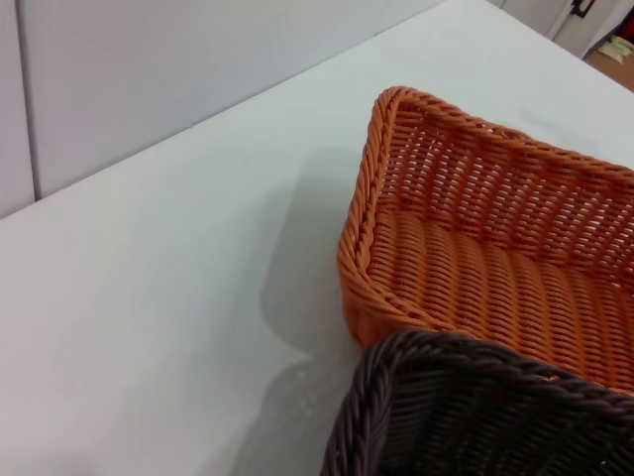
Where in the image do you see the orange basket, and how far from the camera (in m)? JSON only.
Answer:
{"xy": [369, 198], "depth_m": 0.364}

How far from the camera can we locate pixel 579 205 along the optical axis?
0.47 metres

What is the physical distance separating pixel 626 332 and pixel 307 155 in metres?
0.29

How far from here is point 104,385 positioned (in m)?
0.35

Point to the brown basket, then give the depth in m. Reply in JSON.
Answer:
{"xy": [467, 407], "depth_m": 0.325}

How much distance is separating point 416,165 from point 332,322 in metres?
0.14

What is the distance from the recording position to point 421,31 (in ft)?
2.32

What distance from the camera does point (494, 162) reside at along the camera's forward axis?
461 millimetres

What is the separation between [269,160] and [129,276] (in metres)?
0.17

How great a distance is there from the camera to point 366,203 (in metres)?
0.36

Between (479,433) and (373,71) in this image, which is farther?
(373,71)

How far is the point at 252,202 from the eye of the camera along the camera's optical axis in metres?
0.47

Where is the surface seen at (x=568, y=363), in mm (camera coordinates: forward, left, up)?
(427, -181, -86)

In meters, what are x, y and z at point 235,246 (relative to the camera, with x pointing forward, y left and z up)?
(0.441, 0.055, -0.004)

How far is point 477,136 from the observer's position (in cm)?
45.0

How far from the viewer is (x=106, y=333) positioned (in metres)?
0.37

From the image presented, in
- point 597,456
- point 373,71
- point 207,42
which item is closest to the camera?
point 597,456

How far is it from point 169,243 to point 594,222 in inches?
12.75
